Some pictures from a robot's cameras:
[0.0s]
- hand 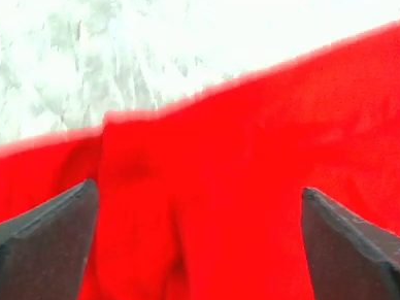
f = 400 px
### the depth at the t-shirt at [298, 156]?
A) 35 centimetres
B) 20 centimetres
A

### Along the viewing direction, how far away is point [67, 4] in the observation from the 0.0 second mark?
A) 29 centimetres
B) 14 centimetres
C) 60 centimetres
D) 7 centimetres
A

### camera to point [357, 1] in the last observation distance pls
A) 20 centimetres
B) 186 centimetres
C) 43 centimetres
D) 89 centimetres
C

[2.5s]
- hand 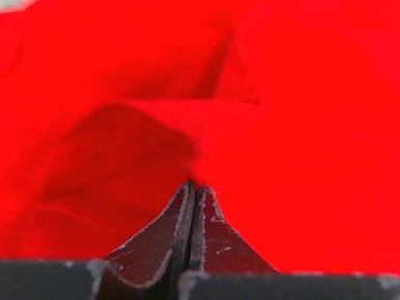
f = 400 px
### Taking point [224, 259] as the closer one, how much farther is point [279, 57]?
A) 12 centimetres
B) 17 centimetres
B

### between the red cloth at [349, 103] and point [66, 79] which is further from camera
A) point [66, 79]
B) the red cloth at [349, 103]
B

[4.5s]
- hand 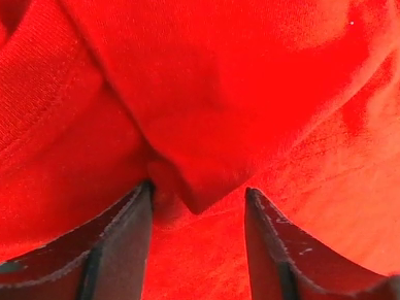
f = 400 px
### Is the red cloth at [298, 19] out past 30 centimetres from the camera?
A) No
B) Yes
A

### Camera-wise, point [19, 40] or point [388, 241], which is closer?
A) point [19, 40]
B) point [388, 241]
A

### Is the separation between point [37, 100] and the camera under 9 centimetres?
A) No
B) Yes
A

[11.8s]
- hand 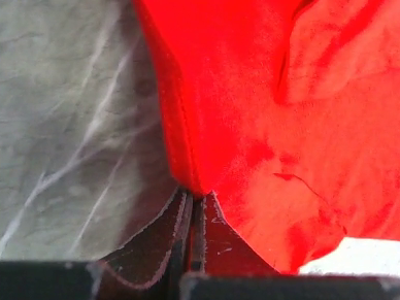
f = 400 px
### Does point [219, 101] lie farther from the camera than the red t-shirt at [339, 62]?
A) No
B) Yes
A

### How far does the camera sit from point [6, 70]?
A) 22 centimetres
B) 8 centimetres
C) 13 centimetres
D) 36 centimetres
C

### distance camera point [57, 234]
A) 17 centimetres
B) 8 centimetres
A

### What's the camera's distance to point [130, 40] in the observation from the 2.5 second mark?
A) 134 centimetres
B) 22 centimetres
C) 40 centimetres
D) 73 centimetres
B

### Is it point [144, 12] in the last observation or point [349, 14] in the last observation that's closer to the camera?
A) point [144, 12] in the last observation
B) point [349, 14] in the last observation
A

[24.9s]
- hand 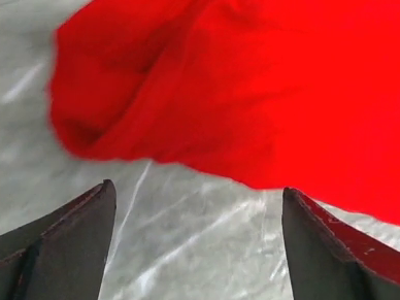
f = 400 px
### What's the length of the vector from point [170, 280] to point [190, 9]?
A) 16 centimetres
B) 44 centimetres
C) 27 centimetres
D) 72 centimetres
A

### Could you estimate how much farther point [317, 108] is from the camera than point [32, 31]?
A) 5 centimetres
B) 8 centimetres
B

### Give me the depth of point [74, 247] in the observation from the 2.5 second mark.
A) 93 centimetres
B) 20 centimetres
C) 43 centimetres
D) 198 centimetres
B

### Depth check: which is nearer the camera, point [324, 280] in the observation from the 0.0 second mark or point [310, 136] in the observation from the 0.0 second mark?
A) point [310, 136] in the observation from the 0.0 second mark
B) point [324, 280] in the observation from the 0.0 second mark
B

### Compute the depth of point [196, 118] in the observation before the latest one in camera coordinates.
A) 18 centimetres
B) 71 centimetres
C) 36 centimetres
A

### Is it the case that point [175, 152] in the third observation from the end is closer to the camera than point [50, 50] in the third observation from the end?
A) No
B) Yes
A

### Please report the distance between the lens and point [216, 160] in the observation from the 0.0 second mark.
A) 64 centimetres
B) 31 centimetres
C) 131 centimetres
B

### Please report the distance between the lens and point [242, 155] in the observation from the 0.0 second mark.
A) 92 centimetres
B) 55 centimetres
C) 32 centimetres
C

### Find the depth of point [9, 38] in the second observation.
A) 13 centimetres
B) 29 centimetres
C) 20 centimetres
C

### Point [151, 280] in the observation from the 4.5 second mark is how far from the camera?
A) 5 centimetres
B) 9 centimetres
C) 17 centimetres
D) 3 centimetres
C

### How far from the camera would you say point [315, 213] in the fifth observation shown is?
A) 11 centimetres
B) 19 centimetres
A

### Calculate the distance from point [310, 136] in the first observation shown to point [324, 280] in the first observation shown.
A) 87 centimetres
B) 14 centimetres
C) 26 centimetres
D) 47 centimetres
C

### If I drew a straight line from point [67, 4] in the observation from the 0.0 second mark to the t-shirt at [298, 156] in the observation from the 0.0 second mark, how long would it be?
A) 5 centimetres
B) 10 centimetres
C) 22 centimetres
C

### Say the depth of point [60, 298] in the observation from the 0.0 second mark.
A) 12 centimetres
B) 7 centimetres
A

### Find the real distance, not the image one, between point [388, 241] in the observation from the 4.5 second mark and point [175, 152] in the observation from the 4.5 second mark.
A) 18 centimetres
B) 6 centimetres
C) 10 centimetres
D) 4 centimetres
A

